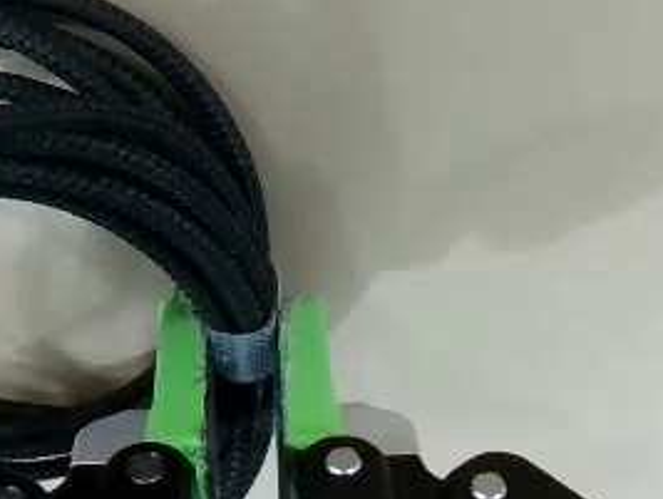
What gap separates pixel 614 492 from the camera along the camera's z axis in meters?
0.21

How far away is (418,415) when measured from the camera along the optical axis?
18.7cm

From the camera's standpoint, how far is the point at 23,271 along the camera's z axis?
0.522 ft

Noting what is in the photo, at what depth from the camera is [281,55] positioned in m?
0.14

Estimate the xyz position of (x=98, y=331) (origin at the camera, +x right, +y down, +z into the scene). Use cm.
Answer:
(-4.4, 1.6, 16.8)

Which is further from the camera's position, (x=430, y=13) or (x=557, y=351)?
(x=557, y=351)

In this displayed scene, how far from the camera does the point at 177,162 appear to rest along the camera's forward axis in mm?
136

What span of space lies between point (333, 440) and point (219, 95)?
2.35 inches

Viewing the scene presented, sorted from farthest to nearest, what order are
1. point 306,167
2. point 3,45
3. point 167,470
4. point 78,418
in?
point 78,418, point 306,167, point 3,45, point 167,470

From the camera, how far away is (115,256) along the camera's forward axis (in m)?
0.16

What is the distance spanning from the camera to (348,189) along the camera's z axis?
154 mm

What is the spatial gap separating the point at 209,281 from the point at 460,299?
0.174ft

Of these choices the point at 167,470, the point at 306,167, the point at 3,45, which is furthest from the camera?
the point at 306,167

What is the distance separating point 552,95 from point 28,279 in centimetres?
9.9

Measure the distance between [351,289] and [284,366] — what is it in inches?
1.21

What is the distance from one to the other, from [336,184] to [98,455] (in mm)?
63

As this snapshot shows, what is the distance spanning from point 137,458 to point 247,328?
0.128 feet

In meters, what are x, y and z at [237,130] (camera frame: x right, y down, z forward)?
(-0.015, -0.019, 0.144)

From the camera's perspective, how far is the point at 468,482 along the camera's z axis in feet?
0.35

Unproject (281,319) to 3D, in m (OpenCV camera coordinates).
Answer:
(-0.008, 0.012, 0.152)

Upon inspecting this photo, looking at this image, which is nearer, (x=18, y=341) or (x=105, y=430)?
(x=105, y=430)

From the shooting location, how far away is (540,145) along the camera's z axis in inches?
5.99

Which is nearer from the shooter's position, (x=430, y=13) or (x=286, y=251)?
(x=430, y=13)
